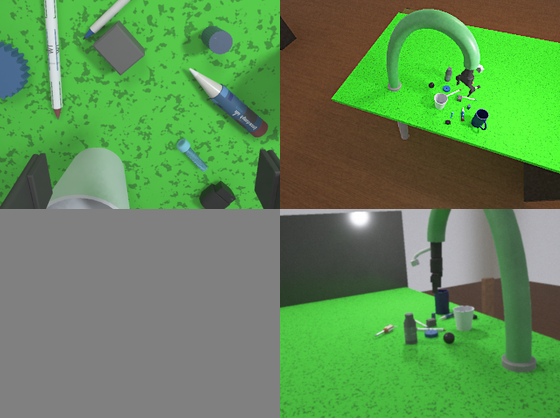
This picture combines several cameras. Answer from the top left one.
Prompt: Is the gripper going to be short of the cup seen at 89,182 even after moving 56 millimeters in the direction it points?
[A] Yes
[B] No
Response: [A]

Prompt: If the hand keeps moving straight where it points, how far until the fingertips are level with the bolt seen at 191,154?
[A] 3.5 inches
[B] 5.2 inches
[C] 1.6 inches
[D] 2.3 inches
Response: [B]

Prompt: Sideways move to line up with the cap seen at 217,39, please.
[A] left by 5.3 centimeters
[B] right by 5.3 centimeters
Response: [B]

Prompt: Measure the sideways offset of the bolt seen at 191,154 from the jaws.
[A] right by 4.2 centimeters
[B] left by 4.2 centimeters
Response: [A]

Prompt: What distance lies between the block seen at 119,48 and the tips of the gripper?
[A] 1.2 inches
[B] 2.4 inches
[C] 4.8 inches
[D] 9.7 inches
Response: [C]

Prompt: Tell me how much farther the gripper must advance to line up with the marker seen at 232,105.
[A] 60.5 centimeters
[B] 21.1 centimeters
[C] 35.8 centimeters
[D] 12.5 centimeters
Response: [D]

